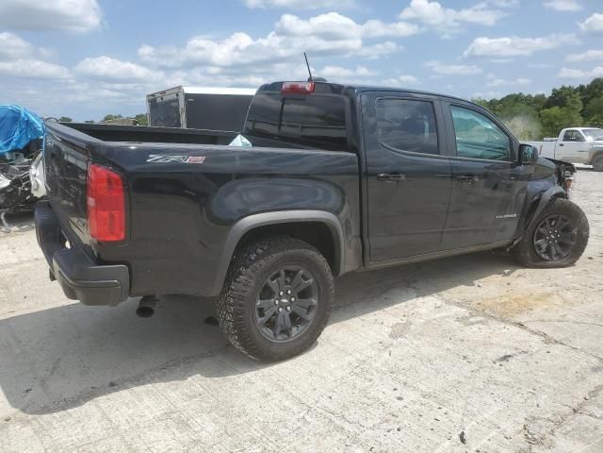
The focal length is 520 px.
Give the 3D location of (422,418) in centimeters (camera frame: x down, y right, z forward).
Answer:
(109, 69, 294)

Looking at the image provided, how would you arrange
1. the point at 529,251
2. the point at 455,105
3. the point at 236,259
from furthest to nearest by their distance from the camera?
the point at 529,251 → the point at 455,105 → the point at 236,259

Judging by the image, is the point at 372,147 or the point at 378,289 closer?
the point at 372,147

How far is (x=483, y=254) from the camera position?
6273mm

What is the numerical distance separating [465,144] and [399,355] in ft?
6.74

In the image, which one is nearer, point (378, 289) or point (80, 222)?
point (80, 222)

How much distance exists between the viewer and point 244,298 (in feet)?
10.7

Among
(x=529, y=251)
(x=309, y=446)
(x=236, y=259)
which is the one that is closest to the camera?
(x=309, y=446)

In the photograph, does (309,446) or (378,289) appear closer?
(309,446)

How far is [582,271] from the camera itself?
562 centimetres

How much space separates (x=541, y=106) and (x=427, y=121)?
36.3 meters

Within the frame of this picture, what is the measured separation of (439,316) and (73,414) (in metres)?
2.86

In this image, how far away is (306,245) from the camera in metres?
3.56

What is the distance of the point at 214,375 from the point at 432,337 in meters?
1.68

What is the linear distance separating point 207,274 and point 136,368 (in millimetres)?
947

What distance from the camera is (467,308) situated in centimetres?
455

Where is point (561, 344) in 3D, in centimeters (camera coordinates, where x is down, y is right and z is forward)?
(88, 193, 384)

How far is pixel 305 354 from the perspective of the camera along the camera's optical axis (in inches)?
146

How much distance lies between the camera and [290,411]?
3021mm

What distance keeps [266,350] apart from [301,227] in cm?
90

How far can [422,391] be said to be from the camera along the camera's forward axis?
3.22 m

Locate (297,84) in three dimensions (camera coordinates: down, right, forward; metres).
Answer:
(-1.18, -0.04, 4.29)

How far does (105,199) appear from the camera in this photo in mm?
2805
